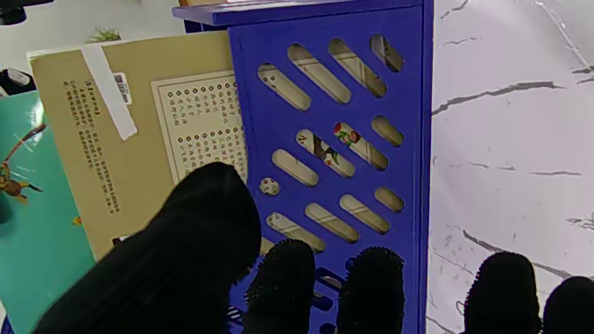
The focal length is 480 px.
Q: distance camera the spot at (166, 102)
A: 0.263 m.
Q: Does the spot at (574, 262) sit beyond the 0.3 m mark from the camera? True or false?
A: false
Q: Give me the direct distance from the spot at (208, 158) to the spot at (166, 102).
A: Around 0.037 m, point to point.
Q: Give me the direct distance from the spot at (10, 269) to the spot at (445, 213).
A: It's about 0.278 m.
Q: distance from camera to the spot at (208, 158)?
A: The depth is 0.276 m.
